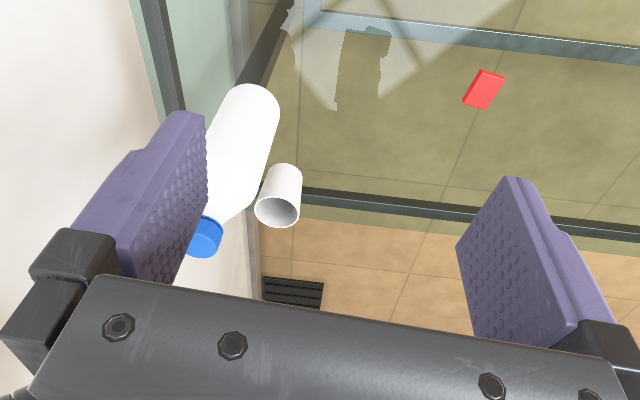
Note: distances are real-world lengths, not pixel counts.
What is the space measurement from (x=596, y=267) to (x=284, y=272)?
1.503 metres

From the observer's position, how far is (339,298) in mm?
2145

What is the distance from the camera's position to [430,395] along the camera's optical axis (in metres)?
0.060

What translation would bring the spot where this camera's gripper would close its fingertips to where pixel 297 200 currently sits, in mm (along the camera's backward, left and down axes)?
(-335, 36, 5)

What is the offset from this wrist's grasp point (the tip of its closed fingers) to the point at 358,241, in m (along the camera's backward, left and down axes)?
(-1.658, -0.173, 0.200)

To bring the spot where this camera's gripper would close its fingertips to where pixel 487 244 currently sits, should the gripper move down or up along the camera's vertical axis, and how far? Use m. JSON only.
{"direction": "down", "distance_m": 0.018}

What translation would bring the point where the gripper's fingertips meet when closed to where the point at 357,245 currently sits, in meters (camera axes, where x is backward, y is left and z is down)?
(-1.679, -0.170, 0.221)

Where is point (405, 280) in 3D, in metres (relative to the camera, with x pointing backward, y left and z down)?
(-1.973, -0.445, 0.419)

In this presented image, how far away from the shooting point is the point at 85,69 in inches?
18.73

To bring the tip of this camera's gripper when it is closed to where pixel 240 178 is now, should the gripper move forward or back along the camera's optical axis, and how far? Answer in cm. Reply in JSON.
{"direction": "forward", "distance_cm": 19.8}

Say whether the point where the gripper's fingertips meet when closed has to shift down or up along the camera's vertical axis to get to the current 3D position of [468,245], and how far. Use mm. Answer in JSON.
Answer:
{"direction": "down", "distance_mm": 20}

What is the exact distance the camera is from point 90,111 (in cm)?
49.5

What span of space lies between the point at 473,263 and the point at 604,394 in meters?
0.064

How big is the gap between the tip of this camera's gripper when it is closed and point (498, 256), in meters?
0.053

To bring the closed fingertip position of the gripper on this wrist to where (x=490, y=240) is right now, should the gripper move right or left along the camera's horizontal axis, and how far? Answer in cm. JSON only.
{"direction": "right", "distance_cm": 4.5}

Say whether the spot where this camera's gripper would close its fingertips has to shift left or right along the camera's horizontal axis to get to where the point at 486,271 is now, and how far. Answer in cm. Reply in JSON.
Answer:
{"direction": "right", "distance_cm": 4.4}

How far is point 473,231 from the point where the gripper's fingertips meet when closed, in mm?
48

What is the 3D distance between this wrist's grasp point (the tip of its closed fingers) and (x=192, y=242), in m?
0.199

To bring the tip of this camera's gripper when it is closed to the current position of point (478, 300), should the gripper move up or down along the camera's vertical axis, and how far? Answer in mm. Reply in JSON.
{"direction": "down", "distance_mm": 36}

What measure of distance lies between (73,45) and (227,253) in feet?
3.248
